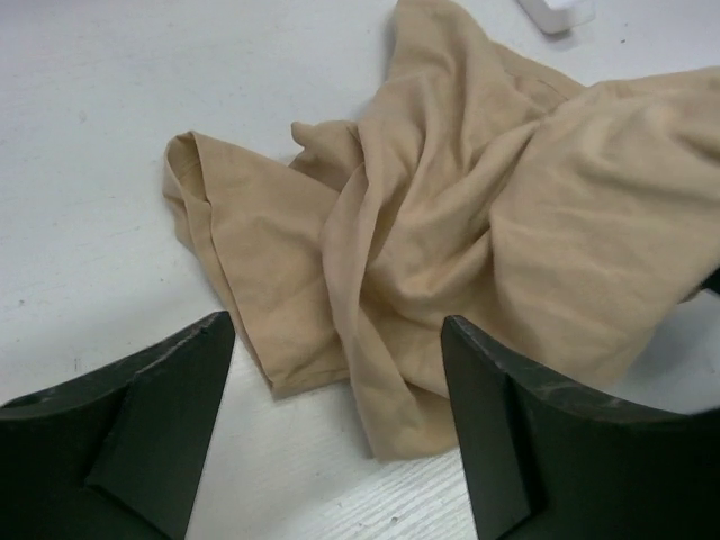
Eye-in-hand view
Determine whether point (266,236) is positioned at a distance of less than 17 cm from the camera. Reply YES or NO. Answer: NO
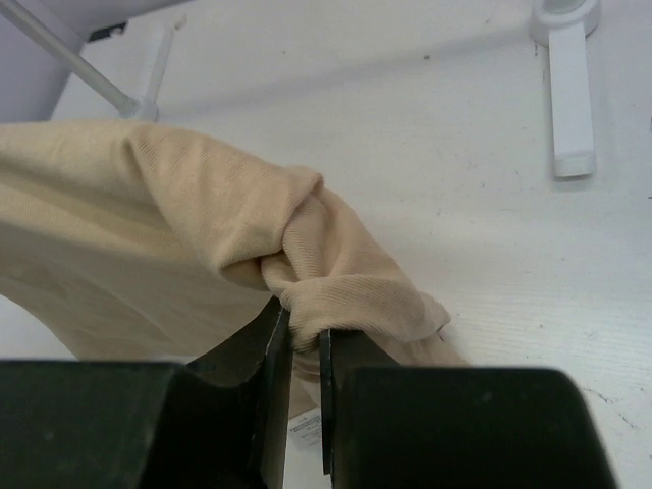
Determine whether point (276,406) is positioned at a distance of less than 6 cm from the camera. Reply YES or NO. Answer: NO
